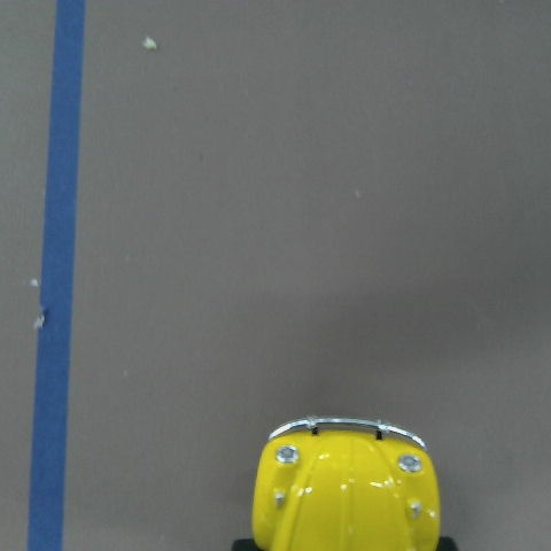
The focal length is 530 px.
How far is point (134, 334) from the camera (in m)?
0.175
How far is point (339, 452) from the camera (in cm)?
12.9
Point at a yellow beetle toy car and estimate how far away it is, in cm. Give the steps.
Position in the image: (344, 484)
Endpoints: (256, 483), (436, 483)
Apparent size = 436 - 256 = 180 px
True size ~ 4.5 cm
Depth = focal length * true size / apparent size = 530 * 4.5 / 180 = 13.2 cm
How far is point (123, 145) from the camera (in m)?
0.188
